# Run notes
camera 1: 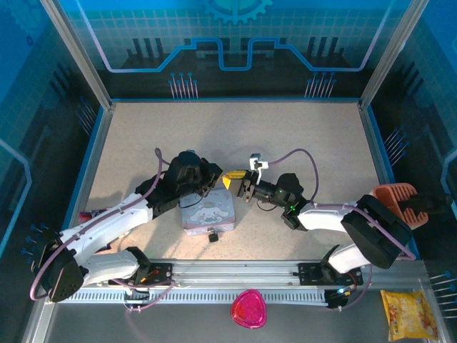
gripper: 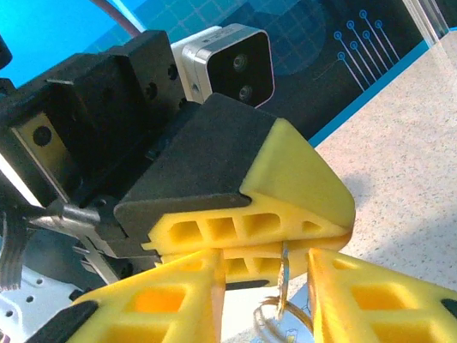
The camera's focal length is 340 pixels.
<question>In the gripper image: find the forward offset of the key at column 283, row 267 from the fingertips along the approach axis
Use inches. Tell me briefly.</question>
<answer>About 0.3 inches.</answer>
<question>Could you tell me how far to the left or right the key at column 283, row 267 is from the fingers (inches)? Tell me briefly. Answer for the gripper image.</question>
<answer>Should be 0.2 inches to the right.</answer>
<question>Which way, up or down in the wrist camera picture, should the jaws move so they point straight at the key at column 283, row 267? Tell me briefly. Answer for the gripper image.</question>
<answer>Down, in its own frame.</answer>
